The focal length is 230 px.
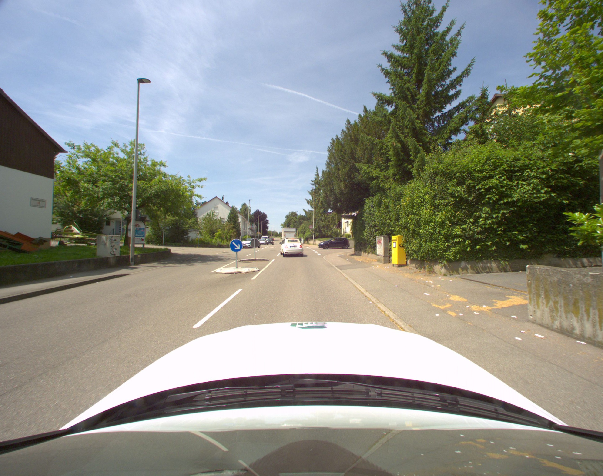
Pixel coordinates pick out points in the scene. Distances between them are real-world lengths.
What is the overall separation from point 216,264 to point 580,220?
14.0 m

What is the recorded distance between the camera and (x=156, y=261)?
1414cm

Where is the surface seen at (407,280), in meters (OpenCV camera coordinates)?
(3.16, 1.35, 7.00)

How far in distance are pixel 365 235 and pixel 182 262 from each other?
11.8m

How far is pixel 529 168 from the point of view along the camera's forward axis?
7.06 meters

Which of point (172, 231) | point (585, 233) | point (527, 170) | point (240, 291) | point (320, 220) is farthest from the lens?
point (320, 220)

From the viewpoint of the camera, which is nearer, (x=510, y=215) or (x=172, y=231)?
(x=510, y=215)

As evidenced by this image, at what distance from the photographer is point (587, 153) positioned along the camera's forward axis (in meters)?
3.70

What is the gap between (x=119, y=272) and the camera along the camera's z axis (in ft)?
32.5

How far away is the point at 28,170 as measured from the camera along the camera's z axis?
10.5m

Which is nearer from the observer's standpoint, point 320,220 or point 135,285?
point 135,285

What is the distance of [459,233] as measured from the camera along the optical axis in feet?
23.6

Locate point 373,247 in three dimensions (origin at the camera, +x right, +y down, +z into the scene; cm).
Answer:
(391, 61, 1309)

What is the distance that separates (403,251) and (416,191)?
2.35 m

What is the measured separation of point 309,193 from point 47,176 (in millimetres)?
37055

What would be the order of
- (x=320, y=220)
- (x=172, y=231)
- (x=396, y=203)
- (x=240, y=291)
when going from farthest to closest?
(x=320, y=220) > (x=172, y=231) > (x=396, y=203) > (x=240, y=291)

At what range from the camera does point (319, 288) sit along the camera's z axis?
6.68 m

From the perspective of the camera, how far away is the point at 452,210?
7423 millimetres

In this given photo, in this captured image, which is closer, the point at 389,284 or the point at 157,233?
the point at 389,284

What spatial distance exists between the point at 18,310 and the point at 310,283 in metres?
6.98

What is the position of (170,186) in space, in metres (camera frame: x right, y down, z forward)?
(-8.52, -3.10, 14.21)

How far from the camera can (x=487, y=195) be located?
23.3 feet

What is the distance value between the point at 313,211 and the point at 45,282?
40.3 m
